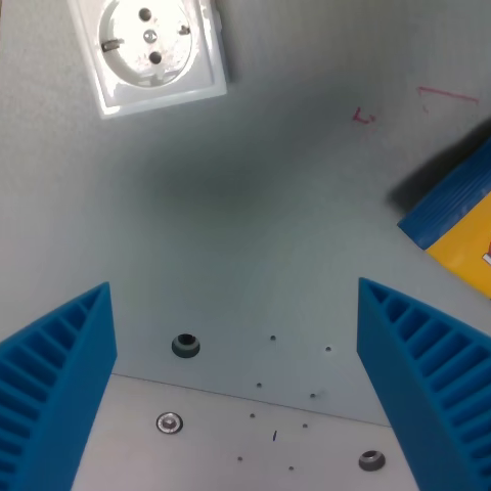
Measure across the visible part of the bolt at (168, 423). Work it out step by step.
Physical size ≈ 1.8 cm
Edge pixels: (155, 423), (182, 423)
Size in pixels = 182 - 155 = 27 px
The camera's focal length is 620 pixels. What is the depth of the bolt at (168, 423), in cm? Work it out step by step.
Distance from the camera = focal length * physical size / size in pixels = 620 * 1.8 / 27 = 41.3 cm
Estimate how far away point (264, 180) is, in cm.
34.8
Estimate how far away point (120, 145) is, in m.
0.34
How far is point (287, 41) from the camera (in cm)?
31.9
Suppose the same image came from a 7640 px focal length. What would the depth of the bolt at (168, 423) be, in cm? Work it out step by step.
Distance from the camera = focal length * physical size / size in pixels = 7640 * 1.8 / 27 = 509.3 cm
